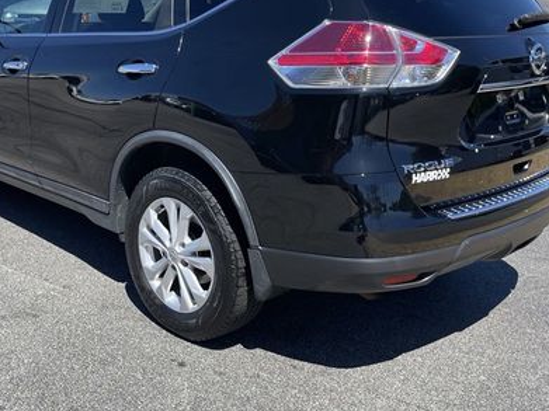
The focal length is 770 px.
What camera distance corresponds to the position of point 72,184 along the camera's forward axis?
13.6 feet

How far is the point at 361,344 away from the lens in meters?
3.73

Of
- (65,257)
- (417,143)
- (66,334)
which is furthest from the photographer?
(65,257)

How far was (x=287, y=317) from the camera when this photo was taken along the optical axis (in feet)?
13.1

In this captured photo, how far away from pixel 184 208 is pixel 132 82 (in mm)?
663

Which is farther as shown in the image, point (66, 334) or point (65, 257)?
point (65, 257)

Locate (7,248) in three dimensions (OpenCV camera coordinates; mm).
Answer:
(-1673, 275, 4763)

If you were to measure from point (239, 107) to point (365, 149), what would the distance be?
0.56m

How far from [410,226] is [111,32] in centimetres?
185

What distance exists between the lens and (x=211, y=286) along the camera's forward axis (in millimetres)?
3445

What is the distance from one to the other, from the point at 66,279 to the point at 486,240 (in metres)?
2.32

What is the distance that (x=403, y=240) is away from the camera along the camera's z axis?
299 centimetres

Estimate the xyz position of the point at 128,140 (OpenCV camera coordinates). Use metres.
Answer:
(-0.70, -0.31, 3.65)

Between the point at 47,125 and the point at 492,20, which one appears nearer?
the point at 492,20

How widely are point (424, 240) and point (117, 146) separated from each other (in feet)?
5.15

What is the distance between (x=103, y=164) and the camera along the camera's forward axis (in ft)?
12.7

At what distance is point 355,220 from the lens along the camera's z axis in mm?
2949

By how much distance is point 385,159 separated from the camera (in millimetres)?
2935

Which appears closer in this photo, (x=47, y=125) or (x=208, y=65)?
(x=208, y=65)

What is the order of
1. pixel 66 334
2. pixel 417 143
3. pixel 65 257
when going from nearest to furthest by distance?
1. pixel 417 143
2. pixel 66 334
3. pixel 65 257

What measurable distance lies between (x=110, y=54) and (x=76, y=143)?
0.55m

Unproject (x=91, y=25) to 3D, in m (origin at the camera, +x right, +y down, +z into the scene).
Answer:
(-0.96, -0.95, 4.00)

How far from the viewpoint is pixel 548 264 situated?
4.70 m
